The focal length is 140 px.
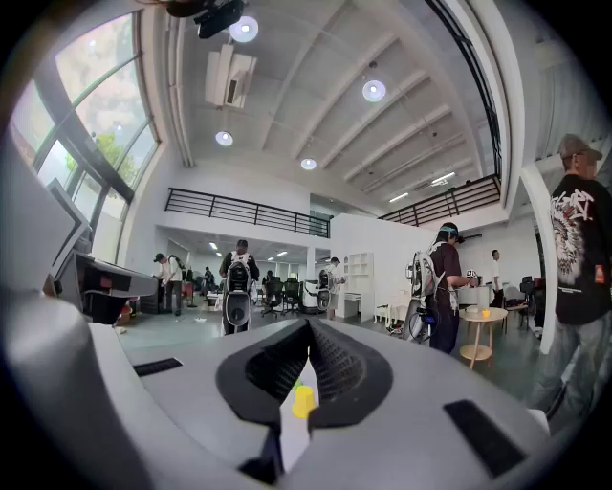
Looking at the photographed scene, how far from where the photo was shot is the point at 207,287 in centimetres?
418.2

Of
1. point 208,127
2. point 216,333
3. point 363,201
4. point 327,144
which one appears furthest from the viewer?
point 363,201

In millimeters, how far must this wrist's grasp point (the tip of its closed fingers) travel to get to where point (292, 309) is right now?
4687

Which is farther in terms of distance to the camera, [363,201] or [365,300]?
[363,201]

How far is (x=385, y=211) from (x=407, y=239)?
4.083 meters

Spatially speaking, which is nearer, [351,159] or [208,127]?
[208,127]

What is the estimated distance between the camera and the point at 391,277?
10.949ft

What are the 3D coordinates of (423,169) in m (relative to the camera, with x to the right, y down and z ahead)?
(4.654, -3.195, 4.694)

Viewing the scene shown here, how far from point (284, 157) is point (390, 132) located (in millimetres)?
4086

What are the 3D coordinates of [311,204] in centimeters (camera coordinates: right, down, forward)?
(3.1, -183.7, 609.5)

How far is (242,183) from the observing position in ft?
15.073

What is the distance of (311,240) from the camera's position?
5.364 m

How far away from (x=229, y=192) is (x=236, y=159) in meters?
1.397

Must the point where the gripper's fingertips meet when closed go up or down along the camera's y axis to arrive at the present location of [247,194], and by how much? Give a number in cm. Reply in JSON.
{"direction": "up", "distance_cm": 186.8}

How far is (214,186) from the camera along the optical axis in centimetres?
415.3

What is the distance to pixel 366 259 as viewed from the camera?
400.3 cm

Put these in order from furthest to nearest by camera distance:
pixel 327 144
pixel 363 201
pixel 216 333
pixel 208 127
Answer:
pixel 363 201 > pixel 327 144 > pixel 208 127 > pixel 216 333

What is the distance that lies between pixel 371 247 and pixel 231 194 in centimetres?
477.3

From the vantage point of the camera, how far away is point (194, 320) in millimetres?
2820

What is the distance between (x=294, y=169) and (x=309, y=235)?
279.3 centimetres

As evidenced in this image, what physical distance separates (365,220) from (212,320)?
5.159 m

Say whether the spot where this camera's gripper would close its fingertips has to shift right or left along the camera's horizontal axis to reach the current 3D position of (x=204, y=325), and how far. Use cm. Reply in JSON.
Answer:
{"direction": "left", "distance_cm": 239.2}

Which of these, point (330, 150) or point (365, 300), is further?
point (330, 150)

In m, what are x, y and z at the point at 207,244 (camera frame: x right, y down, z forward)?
(-3.867, -0.095, 4.757)

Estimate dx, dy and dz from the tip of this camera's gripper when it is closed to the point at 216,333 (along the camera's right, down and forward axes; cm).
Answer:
(-188.2, 168.6, 225.9)

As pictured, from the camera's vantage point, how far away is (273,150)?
16.107 ft

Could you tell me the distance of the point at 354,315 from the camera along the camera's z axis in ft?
12.918
